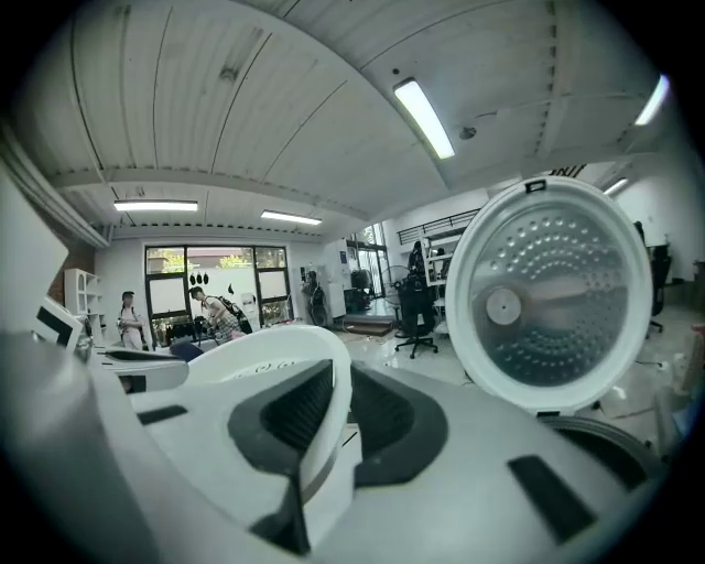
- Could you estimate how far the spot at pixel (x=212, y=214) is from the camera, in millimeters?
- ~2582 millimeters
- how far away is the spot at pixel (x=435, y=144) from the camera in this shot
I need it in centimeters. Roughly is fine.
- ~136 centimeters
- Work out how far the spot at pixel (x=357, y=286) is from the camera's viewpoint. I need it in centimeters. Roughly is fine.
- ~520 centimeters
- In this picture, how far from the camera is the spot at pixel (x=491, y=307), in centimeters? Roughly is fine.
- ~15 centimeters
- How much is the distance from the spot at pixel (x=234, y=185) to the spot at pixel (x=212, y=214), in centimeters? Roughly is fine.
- ~123 centimeters
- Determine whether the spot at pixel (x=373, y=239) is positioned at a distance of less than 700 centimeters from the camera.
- Yes
